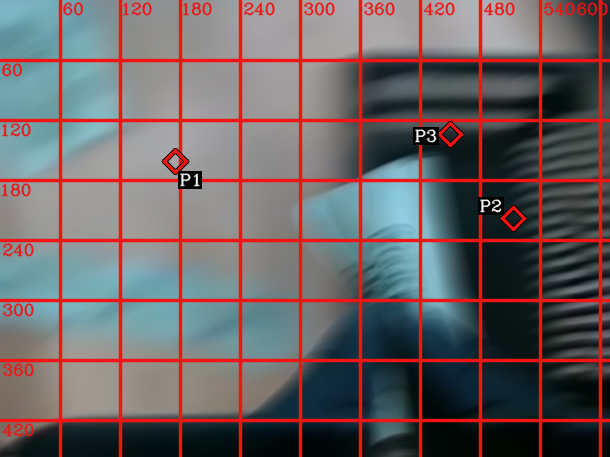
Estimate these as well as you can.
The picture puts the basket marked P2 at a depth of 23.0 centimeters.
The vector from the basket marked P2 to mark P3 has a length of 5.3 centimeters.
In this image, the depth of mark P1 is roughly 24.5 centimeters.
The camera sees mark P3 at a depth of 24.0 centimeters.
